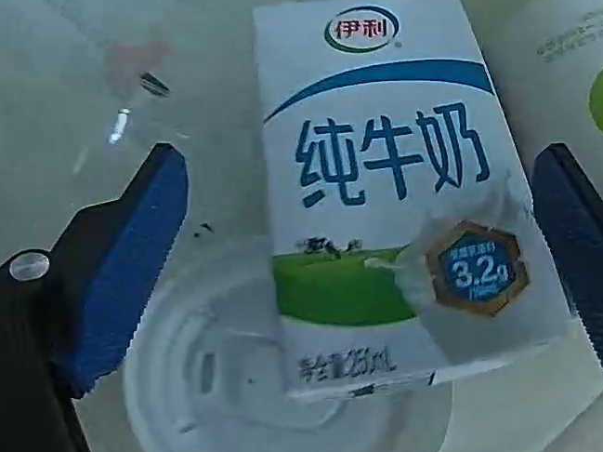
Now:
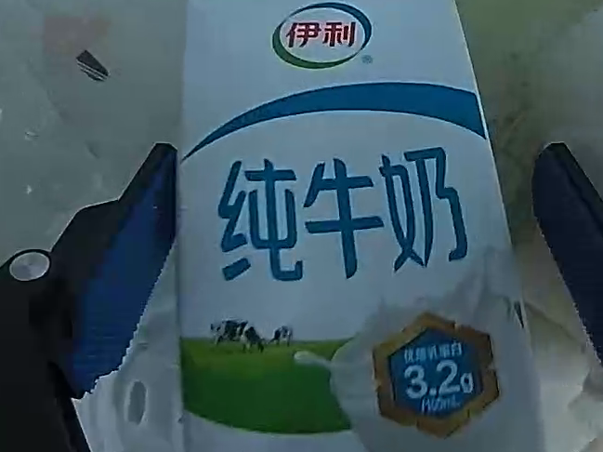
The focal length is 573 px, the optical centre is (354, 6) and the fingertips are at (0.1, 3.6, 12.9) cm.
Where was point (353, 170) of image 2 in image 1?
[395, 122]
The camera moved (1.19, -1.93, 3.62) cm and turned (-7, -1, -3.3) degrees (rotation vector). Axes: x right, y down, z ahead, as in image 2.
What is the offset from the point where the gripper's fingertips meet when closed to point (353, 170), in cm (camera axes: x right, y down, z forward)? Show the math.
Match in image 1: (395, 122)
Lens distortion: small
Without the rotation = (395, 122) rotated by (7, 1, 3.3) degrees = (400, 53)
Shift in y = 53 - 170 = -117 px
Pixels from centre = 53 - 6 = 47 px
Depth = (focal length * move down - pixels from centre * move ahead) / shift = (573 * (-1.93) - 47 * 3.62) / (-117) = (-1105.89 - 170.14) / (-117) = -1276.03 / (-117) = 10.9 cm
Right of the camera = (x - centre x) * depth / focal length = (353 - 354) * 10.9 / 573 = 0.0 cm
Down from the camera = (y - centre y) * depth / focal length = (170 - 6) * 10.9 / 573 = 3.1 cm
From the fingertips = (right, down, depth) - fingertips = (0.0, 3.1, 10.9) - (0.1, 3.6, 12.9) = (-0.1, -0.5, -2.0) cm
Between the fingers? yes
